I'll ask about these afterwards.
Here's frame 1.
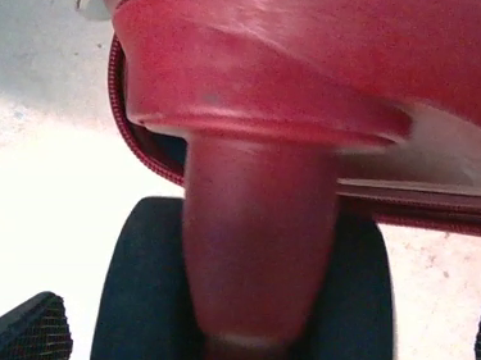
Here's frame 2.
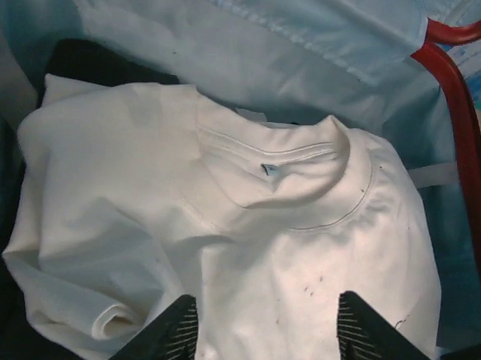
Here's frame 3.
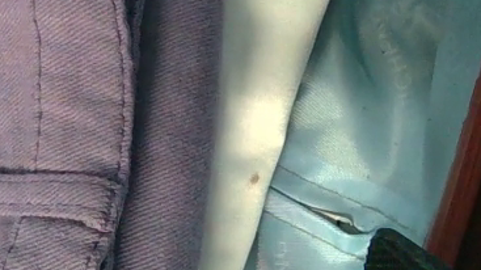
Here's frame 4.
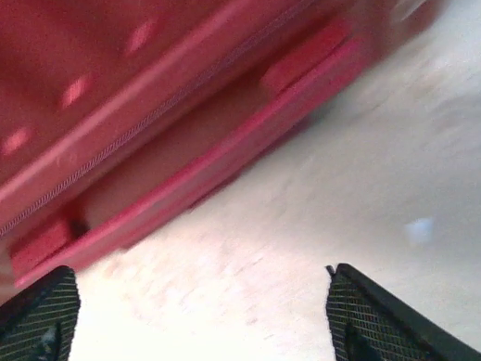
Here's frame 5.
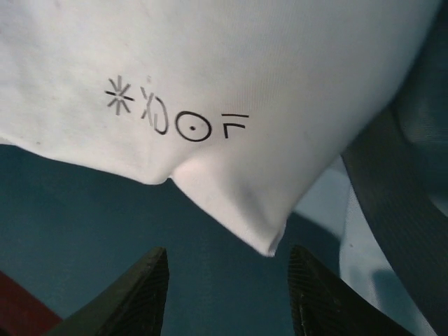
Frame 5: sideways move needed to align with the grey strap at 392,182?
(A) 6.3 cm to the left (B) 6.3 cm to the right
B
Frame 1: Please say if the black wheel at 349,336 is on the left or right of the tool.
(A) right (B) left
A
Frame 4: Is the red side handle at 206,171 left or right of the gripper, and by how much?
0.2 cm to the right
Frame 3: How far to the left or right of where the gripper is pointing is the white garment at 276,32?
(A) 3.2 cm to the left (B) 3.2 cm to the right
B
